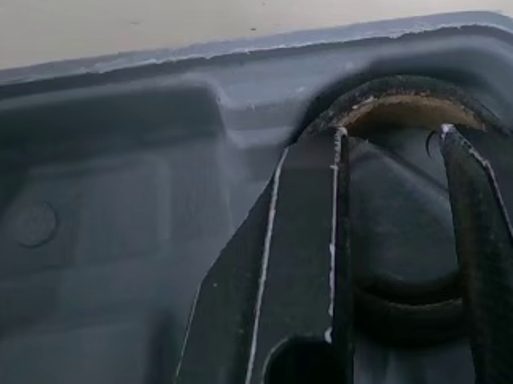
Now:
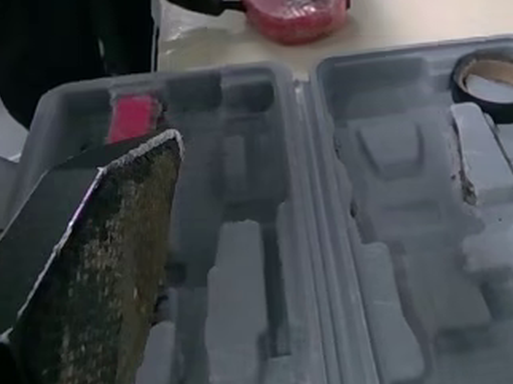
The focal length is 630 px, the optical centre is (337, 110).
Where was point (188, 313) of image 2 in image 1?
out of view
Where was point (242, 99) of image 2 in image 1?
out of view
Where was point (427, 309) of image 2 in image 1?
out of view
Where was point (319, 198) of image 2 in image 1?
out of view
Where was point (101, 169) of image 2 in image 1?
on the gripper
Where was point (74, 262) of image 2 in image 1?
on the gripper
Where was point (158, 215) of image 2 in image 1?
on the gripper
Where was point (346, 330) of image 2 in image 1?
out of view
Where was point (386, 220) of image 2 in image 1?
out of view
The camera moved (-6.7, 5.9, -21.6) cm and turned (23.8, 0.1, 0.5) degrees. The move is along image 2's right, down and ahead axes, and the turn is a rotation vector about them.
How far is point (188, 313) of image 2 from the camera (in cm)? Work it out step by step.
Same point in image 1: out of view, so can't triangulate
Depth ~ 22.8 cm
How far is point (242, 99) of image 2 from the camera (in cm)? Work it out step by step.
Same point in image 1: out of view, so can't triangulate
Depth ~ 30.6 cm
